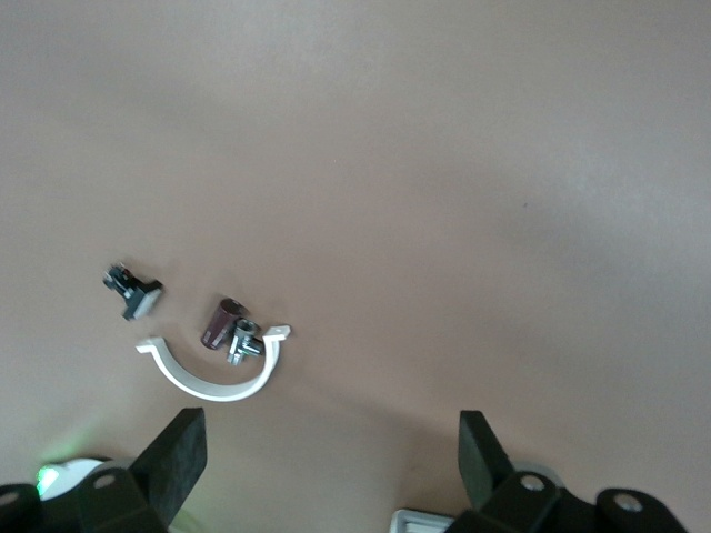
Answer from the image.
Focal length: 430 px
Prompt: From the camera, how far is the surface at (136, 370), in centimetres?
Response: That's 58.2 centimetres.

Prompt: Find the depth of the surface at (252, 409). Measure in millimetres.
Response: 586 millimetres or so.

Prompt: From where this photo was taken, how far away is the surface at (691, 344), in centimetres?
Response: 48.7 centimetres.

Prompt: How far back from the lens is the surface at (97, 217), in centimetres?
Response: Approximately 50.5 centimetres.

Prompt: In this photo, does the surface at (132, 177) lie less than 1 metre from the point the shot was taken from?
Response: Yep

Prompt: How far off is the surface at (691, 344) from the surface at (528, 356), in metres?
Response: Approximately 0.180 metres.

